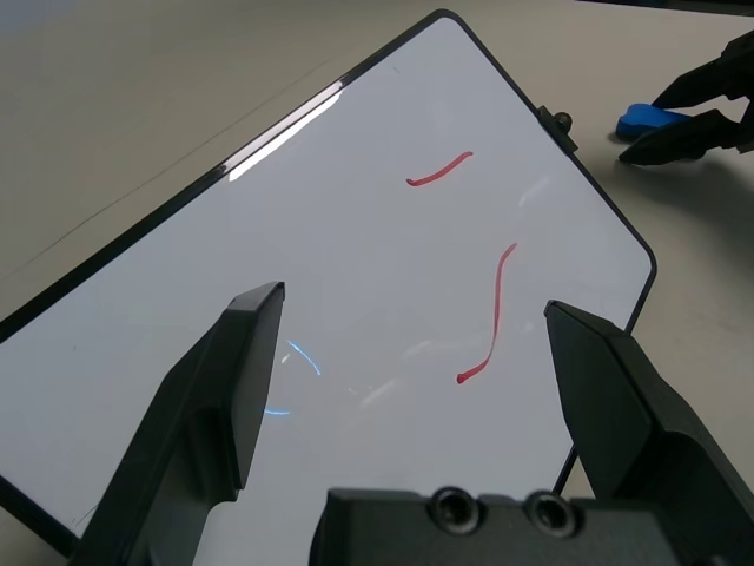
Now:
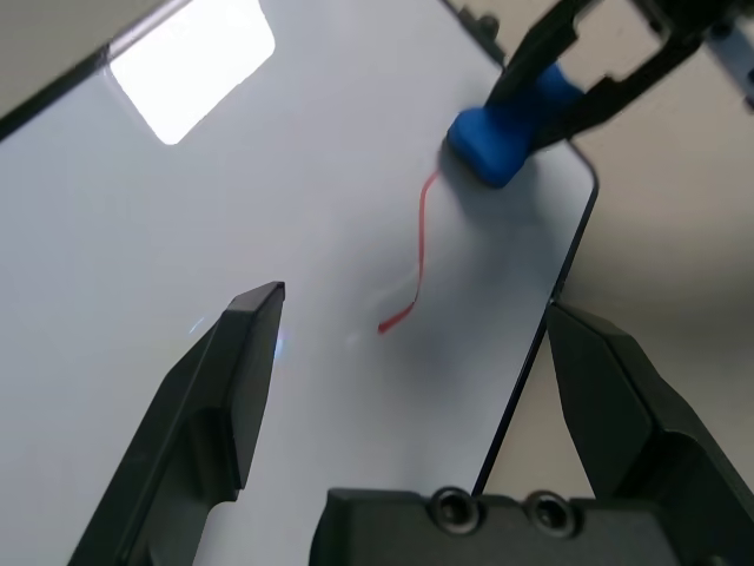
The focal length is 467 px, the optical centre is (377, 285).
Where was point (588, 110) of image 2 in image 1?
moved
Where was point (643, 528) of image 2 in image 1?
on the gripper
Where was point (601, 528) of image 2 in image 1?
on the gripper
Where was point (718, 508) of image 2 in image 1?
on the gripper
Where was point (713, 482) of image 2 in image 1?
on the gripper
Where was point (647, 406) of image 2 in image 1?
on the gripper
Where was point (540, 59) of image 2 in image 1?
moved
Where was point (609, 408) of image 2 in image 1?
on the gripper
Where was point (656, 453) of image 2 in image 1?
on the gripper
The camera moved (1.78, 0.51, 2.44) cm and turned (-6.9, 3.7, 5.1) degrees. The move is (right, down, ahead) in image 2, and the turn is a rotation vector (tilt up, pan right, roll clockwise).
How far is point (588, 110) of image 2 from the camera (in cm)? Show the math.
In image 1: it moved, so can't triangulate
Depth by eye ≈ 22.3 cm
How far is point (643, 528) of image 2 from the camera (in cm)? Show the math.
In image 1: it moves with the camera, so can't triangulate
Depth by eye ≈ 5.8 cm
